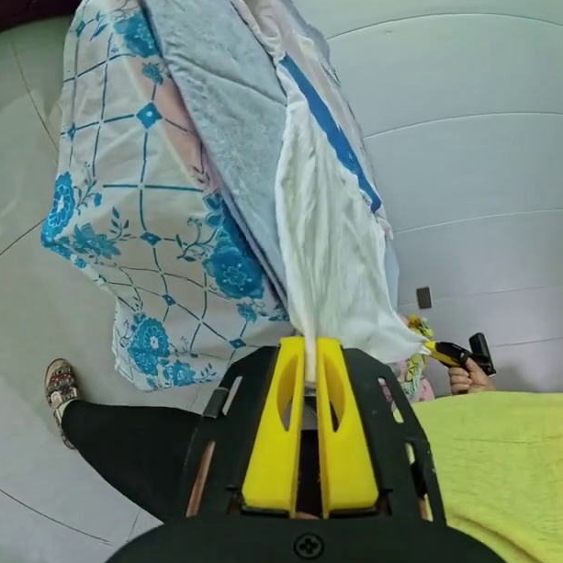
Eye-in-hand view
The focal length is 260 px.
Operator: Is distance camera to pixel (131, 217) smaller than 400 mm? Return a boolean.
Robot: True
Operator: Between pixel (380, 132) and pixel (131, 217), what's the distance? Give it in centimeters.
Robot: Looks like 136.5 cm.
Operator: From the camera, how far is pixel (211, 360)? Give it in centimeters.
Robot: Around 34.2 cm.
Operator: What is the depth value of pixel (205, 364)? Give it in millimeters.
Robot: 345 mm.
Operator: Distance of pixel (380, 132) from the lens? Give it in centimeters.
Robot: I'd say 119.2 cm.
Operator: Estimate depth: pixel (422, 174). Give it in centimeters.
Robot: Its depth is about 124.5 cm.
